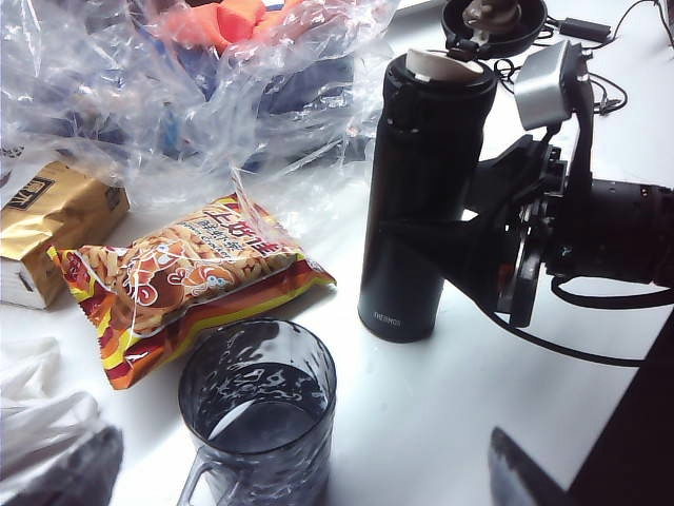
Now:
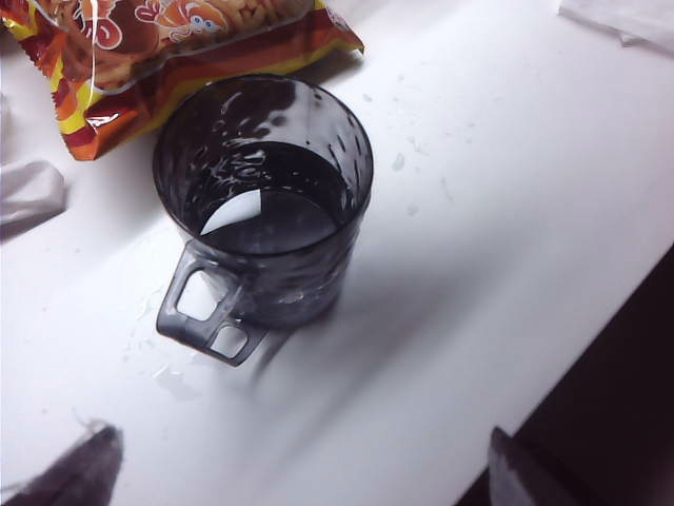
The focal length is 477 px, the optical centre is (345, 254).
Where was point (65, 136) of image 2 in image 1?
[107, 371]
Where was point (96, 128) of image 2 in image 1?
[131, 363]
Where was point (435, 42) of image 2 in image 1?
hidden
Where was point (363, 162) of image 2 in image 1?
[331, 374]
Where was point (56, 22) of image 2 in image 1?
[109, 288]
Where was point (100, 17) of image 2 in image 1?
[142, 284]
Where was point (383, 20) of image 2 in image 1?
[351, 259]
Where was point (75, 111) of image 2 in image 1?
[116, 351]
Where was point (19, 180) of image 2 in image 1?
[62, 409]
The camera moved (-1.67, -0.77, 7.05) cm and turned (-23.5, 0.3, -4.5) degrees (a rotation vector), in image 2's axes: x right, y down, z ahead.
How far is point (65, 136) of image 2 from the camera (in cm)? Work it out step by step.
In image 1: (107, 371)
Lens distortion: small
Corrected for the turn = (107, 371) rotated by (23.5, -0.3, 4.5) degrees = (105, 153)
Shift in x = 105 − 65 = 40 px
Pixels from centre = 105 − 345 = -240 px
Depth = (focal length × move right − pixels from centre × move ahead) / shift = (477 × (-1.67) − (-240) × 7.05) / 40 = (-796.59 − (-1692)) / 40 = 895.41 / 40 = 22.4 cm
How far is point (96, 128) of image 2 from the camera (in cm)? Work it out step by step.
In image 1: (131, 363)
Lens distortion: small
Corrected for the turn = (131, 363) rotated by (23.5, -0.3, 4.5) degrees = (128, 147)
Shift in x = 128 − 96 = 32 px
Pixels from centre = 128 − 345 = -217 px
Depth = (focal length × move right − pixels from centre × move ahead) / shift = (477 × (-1.67) − (-217) × 7.05) / 32 = (-796.59 − (-1529.85)) / 32 = 733.26 / 32 = 22.9 cm
